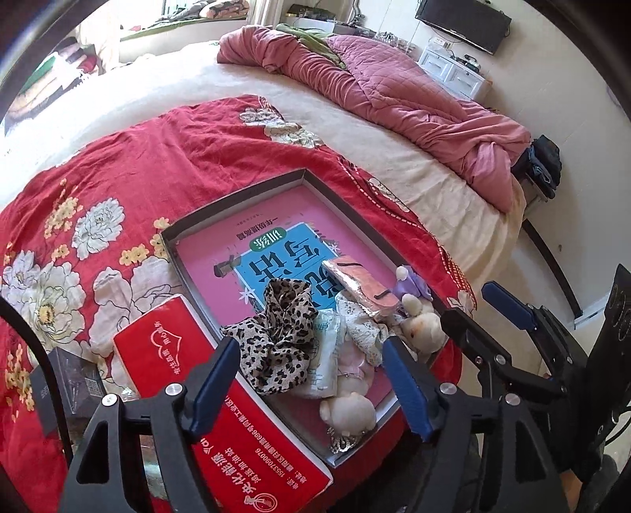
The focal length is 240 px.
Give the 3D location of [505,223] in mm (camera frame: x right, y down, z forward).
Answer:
(520, -142, 491)

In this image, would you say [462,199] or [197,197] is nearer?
[197,197]

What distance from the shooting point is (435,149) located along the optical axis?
515mm

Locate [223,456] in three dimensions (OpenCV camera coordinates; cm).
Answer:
(-5.6, 11.3, 11.3)

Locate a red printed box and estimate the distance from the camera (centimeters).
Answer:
(252, 446), 12.3 centimeters

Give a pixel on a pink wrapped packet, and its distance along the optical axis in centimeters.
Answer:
[359, 282], 25.1 centimeters

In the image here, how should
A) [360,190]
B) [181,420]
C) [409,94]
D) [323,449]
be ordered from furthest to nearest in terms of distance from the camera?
[409,94]
[360,190]
[323,449]
[181,420]

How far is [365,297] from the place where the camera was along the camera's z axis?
9.25 inches

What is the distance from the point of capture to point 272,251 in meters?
0.29

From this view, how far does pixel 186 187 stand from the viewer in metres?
0.31

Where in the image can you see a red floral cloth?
[118, 157]

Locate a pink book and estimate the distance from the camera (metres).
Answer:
[221,252], 0.270 metres

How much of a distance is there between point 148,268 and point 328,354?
8.88 inches

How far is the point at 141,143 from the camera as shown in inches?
13.45

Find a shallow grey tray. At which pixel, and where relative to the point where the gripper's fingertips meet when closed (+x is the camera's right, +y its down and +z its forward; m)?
(233, 199), offset (-0.102, -0.133, 0.156)

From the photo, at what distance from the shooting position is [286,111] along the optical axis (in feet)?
1.63

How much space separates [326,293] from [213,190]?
0.22 meters

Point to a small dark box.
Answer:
[66, 379]

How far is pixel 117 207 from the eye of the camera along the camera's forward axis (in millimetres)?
270

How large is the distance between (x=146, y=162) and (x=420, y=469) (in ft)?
2.00

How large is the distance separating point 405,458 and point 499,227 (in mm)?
557

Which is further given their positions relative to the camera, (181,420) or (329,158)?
(329,158)

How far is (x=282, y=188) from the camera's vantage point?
0.33 meters
